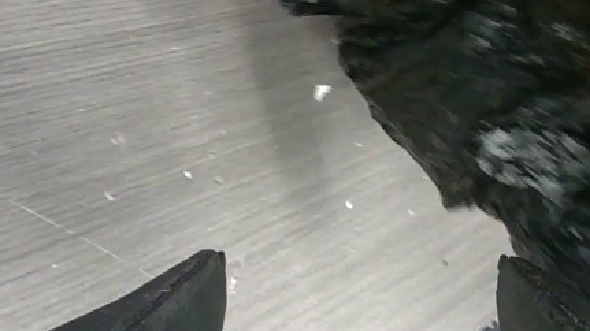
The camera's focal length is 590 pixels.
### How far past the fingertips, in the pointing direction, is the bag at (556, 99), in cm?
6 centimetres.

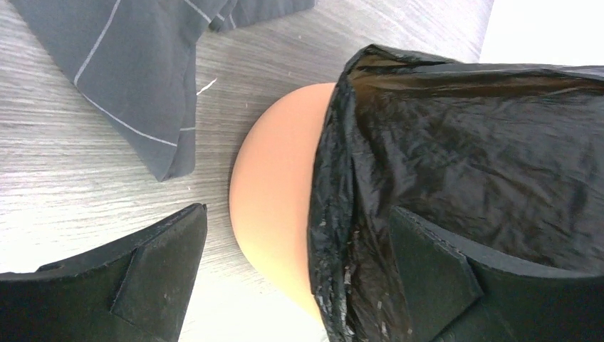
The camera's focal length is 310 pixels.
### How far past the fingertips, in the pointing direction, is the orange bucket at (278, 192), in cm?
4 centimetres.

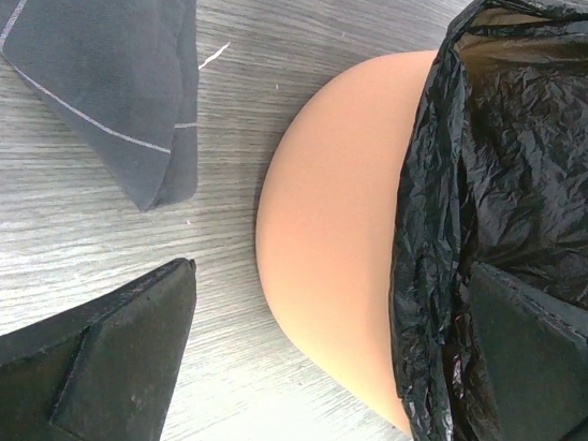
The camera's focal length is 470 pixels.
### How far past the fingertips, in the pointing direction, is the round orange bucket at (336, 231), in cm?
4 centimetres.

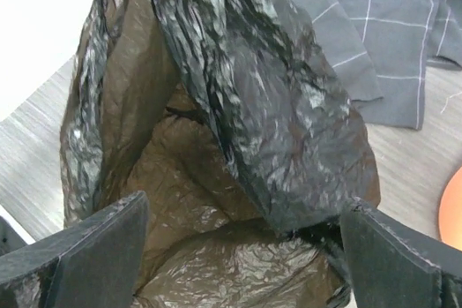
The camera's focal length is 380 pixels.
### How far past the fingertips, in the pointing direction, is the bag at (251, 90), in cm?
7 centimetres.

